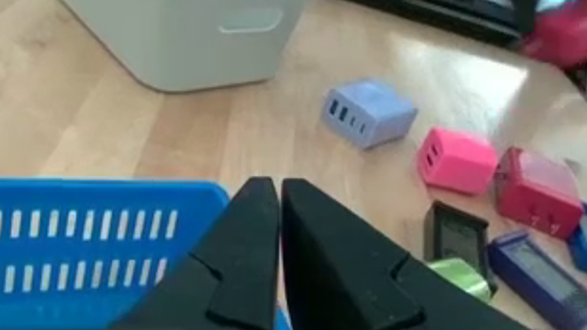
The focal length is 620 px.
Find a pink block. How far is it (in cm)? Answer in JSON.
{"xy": [456, 158], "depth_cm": 40.8}
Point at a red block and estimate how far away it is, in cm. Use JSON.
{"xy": [538, 186], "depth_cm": 40.3}
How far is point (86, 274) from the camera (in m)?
0.26
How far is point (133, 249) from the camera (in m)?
0.26
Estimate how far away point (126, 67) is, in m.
0.45
